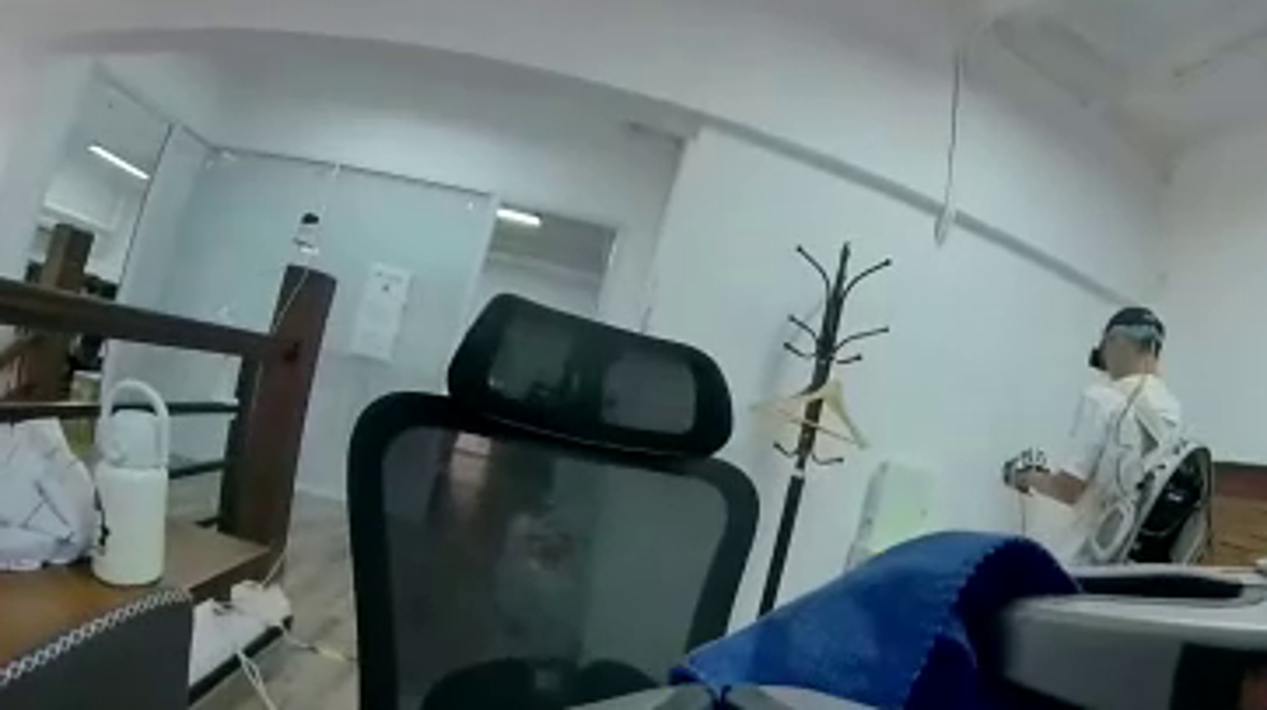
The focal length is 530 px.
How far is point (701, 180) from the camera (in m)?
1.80
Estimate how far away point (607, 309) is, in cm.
359.7
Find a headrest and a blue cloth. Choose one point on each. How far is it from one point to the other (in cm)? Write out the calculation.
Headrest: at (533, 365), depth ≈ 61.2 cm
Blue cloth: at (901, 634), depth ≈ 13.0 cm
Offset across the image ≈ 29.5 cm
Depth offset = 61.2 - 13.0 = 48.2 cm
Total distance = √(offset across the image² + depth offset²) = √(29.5² + 48.2²) = 56.5 cm
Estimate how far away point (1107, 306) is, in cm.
218.5
